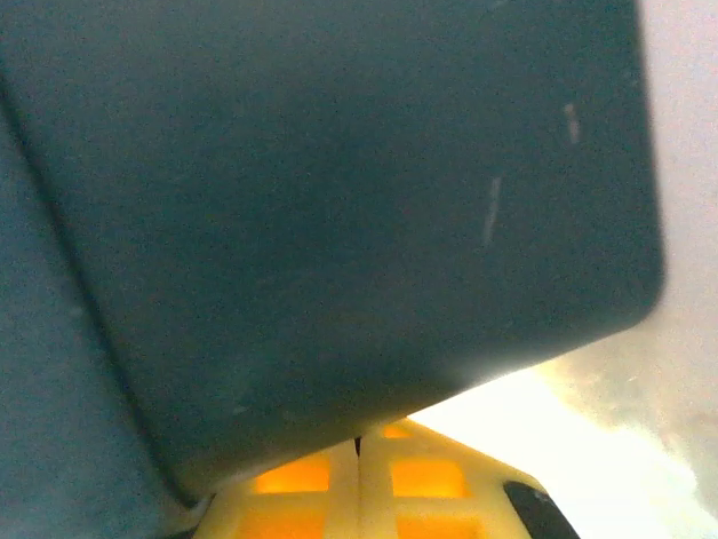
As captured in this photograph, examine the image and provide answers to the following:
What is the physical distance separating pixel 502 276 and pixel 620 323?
0.02m

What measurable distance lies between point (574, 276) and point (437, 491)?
0.04m

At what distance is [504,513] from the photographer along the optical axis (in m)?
0.06

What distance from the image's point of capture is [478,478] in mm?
64

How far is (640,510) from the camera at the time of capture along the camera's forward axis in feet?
0.23

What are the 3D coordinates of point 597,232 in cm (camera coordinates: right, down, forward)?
(3.2, -0.5, 6.1)

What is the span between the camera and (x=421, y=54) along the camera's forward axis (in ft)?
0.18

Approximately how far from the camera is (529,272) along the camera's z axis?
0.201 feet

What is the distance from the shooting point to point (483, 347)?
6.3 cm

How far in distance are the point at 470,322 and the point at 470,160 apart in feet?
0.07

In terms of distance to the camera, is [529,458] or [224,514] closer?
[224,514]

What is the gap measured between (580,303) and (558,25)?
0.120 ft

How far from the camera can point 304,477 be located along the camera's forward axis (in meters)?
0.07

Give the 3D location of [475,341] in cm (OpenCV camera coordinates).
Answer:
(1.6, 1.0, 6.3)

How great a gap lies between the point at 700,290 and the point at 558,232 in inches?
0.67

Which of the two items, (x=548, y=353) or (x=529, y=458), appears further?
(x=529, y=458)

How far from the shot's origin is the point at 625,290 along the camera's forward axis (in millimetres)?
63

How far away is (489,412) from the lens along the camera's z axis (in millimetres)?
107

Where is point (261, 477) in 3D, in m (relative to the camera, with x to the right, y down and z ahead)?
(-0.015, 0.031, 0.066)

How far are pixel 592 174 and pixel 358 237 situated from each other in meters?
0.03

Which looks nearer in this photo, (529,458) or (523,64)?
(523,64)
